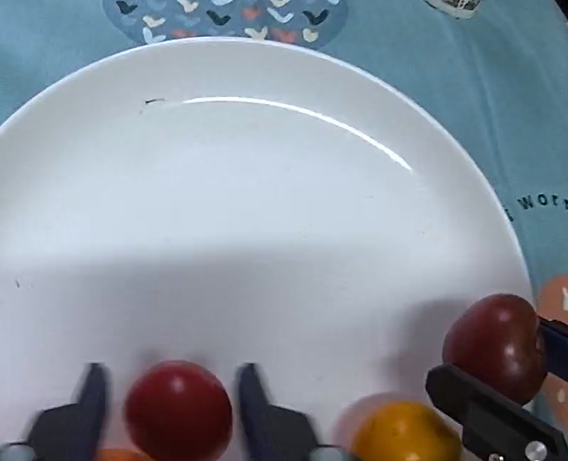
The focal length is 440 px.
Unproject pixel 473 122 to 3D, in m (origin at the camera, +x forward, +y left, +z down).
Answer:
(0.273, -0.131, -0.072)

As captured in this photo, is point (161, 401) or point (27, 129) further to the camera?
point (27, 129)

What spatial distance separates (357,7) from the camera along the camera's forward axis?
0.958 ft

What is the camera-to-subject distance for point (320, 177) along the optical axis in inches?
8.25

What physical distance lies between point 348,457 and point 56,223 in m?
0.145

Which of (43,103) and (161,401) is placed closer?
(161,401)

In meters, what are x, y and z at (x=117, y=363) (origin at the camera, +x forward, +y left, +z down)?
(0.151, 0.061, 0.050)

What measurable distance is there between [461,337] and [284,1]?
24.1 centimetres

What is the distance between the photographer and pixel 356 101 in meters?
0.212

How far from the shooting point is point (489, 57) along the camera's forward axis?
0.316 metres

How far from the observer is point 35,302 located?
0.149 m

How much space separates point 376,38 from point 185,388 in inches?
10.19

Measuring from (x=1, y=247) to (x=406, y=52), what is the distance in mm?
276

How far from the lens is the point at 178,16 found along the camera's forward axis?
9.67 inches

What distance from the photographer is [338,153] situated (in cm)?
21.4

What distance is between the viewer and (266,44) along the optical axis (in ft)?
0.663

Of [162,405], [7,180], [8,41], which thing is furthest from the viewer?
[8,41]

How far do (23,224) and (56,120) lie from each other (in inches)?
1.87

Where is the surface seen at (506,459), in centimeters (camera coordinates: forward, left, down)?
(10.0, -6.7, 6.0)

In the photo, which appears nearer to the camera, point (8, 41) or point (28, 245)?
point (28, 245)

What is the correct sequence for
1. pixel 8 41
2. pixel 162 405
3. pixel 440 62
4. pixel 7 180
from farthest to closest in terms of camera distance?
1. pixel 440 62
2. pixel 8 41
3. pixel 7 180
4. pixel 162 405

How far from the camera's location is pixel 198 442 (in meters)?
0.118

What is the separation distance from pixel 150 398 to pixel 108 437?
0.040 metres
